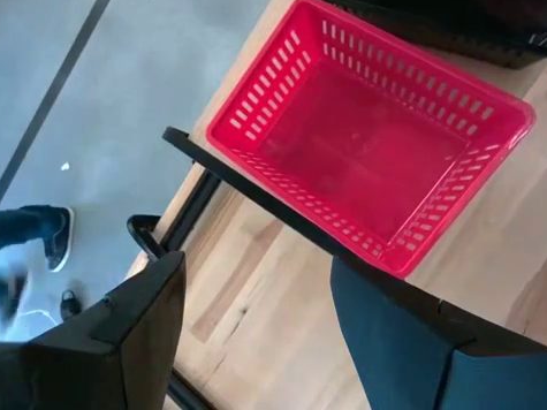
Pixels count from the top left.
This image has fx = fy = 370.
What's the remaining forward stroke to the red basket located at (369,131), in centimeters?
Roughly 17.5 cm ahead of the tips.

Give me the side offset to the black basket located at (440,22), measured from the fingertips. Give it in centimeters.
That's 12.4 cm right.

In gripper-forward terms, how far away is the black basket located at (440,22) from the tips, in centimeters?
Something like 16.8 cm.

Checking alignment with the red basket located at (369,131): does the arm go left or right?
My answer: right.

